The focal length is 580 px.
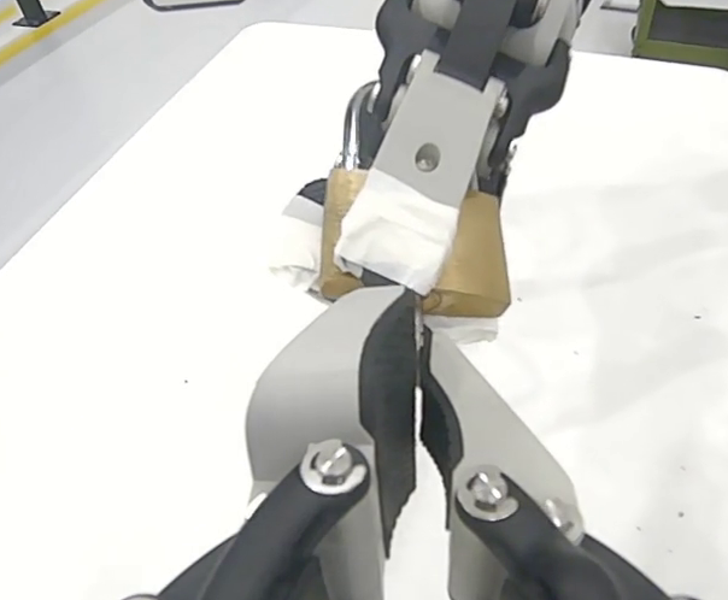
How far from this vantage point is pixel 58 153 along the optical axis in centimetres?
176.7

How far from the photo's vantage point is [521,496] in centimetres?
8.2

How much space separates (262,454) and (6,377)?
39.4 cm

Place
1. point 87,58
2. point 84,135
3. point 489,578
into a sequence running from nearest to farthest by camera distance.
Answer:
point 489,578 < point 84,135 < point 87,58

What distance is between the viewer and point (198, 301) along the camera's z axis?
0.444 meters

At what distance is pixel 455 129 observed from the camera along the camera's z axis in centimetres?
12.6

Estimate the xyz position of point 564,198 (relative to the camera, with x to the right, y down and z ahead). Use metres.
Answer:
(0.173, -0.088, 0.488)

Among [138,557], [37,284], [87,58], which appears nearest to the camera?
[138,557]

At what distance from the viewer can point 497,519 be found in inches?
3.10

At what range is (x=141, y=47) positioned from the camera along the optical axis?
2201mm

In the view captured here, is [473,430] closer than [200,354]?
Yes

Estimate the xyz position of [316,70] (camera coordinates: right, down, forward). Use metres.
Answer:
(-0.052, -0.255, 0.666)

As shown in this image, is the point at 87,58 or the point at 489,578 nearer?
the point at 489,578

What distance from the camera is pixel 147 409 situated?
383 millimetres

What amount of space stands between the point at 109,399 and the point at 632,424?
1.106 ft

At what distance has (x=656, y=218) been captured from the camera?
18.07 inches

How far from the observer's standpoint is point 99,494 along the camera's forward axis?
0.345 m

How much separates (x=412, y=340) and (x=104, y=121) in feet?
6.628

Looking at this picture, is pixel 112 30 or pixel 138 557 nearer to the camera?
pixel 138 557

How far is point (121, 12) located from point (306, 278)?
2.718 m

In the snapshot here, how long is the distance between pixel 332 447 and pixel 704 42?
2008 millimetres

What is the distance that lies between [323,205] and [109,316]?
342 millimetres

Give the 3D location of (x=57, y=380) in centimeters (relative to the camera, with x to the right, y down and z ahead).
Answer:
(-20.7, 5.5, 40.6)
